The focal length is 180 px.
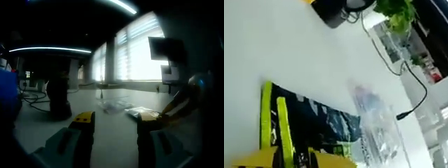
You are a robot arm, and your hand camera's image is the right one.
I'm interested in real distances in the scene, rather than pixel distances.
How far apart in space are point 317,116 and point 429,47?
19.826ft

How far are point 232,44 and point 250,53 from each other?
0.020 m

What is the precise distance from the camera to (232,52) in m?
0.133

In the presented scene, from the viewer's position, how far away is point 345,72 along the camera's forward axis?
32.2 centimetres

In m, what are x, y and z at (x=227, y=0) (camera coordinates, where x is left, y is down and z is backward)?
(0.114, -0.089, -0.149)

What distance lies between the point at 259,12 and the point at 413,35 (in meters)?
5.925

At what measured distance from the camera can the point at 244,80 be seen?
0.133 metres

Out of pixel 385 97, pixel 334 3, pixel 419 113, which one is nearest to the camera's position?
pixel 334 3

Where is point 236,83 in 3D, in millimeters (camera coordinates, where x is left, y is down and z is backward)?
(78, 1, -125)

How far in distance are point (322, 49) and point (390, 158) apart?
243 mm

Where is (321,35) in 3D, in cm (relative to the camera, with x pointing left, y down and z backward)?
(2.5, -8.7, -31.4)

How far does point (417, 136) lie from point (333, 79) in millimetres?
630

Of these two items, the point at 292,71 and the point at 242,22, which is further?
the point at 292,71

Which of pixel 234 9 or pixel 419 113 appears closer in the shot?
pixel 234 9

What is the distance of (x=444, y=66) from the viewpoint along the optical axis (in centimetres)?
505.4

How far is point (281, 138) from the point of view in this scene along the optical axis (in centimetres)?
12.9

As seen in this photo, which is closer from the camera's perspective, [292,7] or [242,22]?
[242,22]

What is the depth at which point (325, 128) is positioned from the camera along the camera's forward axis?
189mm

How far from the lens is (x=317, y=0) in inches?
13.84

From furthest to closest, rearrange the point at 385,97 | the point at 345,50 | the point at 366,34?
the point at 366,34 → the point at 385,97 → the point at 345,50

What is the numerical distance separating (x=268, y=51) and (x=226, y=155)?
0.379 feet

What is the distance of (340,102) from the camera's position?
0.831 ft

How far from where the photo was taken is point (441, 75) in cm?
512.6
